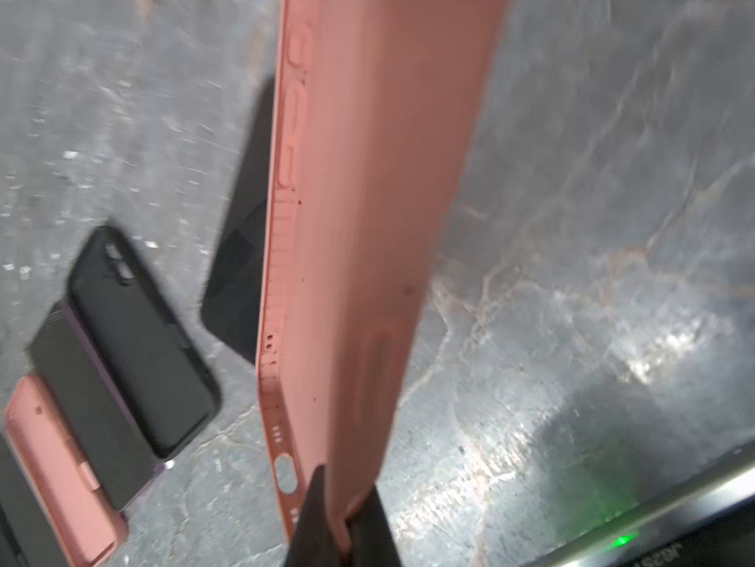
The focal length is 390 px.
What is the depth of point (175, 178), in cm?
25.0
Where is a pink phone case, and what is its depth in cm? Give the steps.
Location: (89, 528)
Edges: (18, 384), (105, 559)
Apparent span = sqrt((105 - 18)**2 + (559 - 384)**2) = 195 px
True span ~ 15.4 cm
Depth = focal length * true span / apparent span = 390 * 15.4 / 195 = 30.8 cm
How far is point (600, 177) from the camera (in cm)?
15.8
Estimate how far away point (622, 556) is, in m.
0.160
